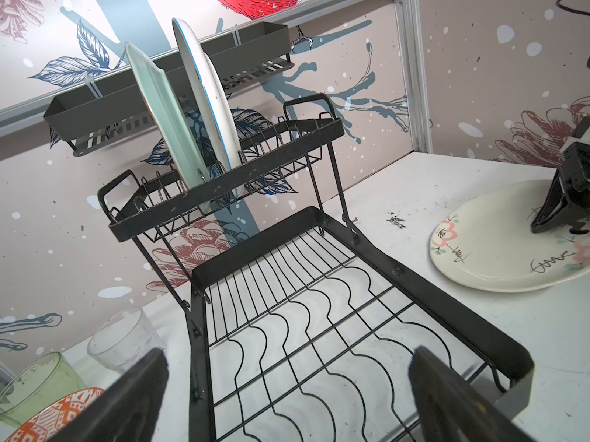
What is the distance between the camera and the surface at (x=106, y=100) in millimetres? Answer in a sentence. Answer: Relative to the camera, the surface at (x=106, y=100) sits at a depth of 343 millimetres.
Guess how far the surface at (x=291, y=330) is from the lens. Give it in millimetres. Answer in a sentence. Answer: In this image, the depth of the surface at (x=291, y=330) is roughly 365 millimetres.
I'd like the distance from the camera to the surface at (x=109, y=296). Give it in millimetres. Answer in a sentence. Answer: The z-distance from the camera to the surface at (x=109, y=296) is 574 millimetres.
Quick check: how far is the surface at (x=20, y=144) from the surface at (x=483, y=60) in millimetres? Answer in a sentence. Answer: The distance separating the surface at (x=20, y=144) and the surface at (x=483, y=60) is roughly 956 millimetres.
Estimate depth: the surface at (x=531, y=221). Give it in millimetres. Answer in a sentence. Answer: The depth of the surface at (x=531, y=221) is 371 millimetres.
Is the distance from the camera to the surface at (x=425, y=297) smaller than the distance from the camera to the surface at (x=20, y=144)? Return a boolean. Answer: true
